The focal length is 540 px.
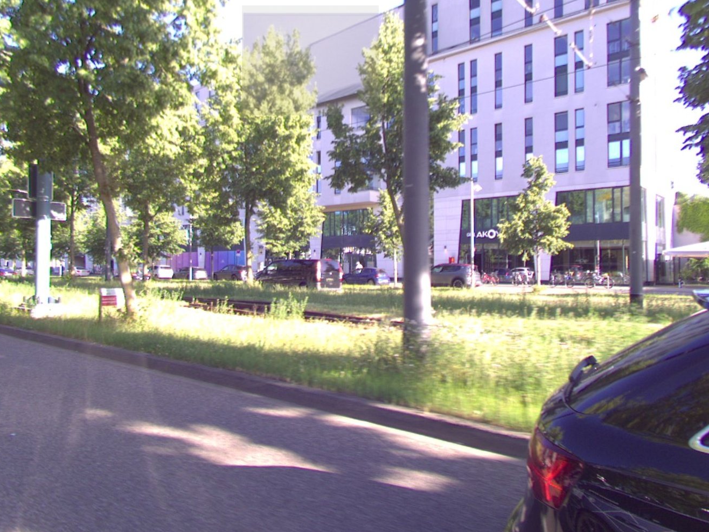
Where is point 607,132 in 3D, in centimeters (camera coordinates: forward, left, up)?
(3887, -1817, 930)

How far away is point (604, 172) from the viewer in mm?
38931

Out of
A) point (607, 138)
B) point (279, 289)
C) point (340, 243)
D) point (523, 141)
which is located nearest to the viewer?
point (279, 289)

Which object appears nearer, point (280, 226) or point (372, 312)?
point (372, 312)

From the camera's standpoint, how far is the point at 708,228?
148 ft

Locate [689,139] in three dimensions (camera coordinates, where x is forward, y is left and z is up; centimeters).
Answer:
(1377, -848, 310)

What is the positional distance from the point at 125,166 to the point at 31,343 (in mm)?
20557

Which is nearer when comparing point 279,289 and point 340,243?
point 279,289

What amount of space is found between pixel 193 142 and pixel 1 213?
1252 inches

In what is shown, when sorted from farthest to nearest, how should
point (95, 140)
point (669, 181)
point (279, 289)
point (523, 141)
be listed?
point (669, 181) → point (523, 141) → point (279, 289) → point (95, 140)

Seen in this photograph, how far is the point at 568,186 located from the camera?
133 feet

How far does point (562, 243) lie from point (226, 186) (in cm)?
1763

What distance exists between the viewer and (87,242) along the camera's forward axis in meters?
59.2

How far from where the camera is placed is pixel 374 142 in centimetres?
1970

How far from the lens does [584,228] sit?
39.9 meters

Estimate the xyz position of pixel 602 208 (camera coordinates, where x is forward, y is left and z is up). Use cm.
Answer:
(6191, -2812, 636)

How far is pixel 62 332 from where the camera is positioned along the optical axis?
9.96 meters

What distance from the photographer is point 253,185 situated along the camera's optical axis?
24.9 metres

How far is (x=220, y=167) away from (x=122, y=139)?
52.2ft

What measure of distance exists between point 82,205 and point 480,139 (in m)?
31.4

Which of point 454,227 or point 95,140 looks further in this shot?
point 454,227

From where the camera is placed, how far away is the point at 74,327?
10.3 meters

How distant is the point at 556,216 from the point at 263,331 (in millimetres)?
20703
